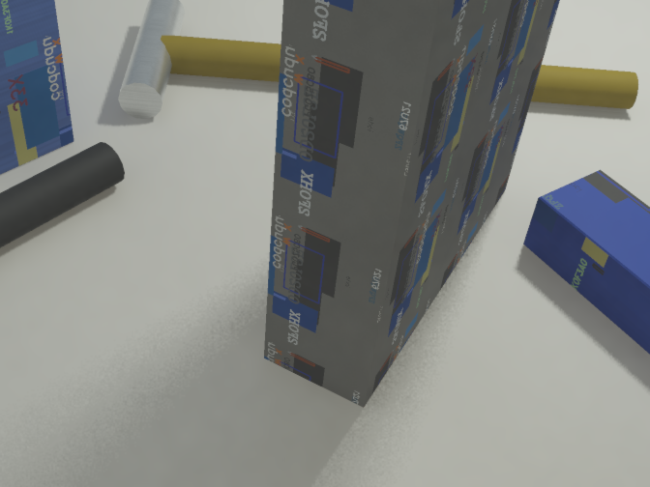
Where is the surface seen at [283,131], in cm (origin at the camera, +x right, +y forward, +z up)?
(-1.5, 33.8, 4.2)

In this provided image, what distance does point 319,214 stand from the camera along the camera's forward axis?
355 millimetres

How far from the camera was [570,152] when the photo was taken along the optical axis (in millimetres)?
575

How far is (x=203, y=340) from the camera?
1.440 ft

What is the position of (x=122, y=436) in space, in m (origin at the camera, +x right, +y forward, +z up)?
(-0.089, 0.396, -0.085)

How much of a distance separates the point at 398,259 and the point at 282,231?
1.94 inches

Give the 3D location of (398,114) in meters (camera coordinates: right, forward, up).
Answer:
(0.025, 0.307, 0.044)

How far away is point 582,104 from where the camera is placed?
607mm

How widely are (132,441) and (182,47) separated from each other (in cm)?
28.4

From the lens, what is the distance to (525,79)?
456 mm

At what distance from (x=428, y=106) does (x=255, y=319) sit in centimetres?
17.9

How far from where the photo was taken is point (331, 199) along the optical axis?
0.35 meters

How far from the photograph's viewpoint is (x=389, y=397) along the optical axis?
0.42m

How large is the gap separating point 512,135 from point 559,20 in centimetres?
25.4

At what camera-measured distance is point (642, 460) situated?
16.11 inches

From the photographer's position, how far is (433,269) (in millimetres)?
436
